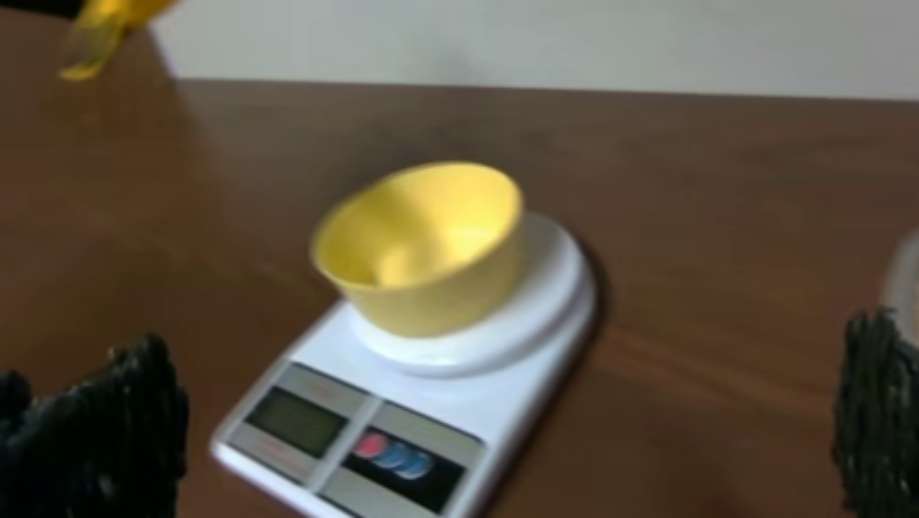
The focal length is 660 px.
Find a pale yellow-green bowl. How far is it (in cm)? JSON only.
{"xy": [414, 250], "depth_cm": 41.4}
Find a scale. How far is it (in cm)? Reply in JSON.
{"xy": [374, 431], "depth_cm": 32.5}
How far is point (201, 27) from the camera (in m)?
0.945
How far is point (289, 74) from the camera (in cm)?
90.6
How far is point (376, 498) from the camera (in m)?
0.295
